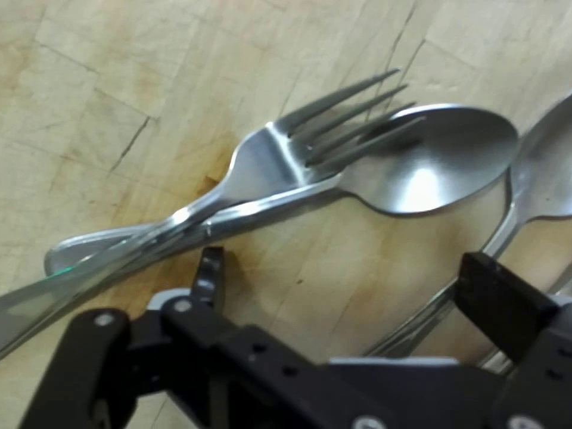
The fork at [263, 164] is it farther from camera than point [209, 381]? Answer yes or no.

Yes.

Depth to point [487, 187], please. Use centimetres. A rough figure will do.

I'd say 17 centimetres.

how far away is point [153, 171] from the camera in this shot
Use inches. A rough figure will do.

It's 6 inches away.

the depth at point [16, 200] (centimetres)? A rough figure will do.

Around 15 centimetres.

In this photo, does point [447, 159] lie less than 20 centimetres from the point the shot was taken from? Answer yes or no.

Yes.

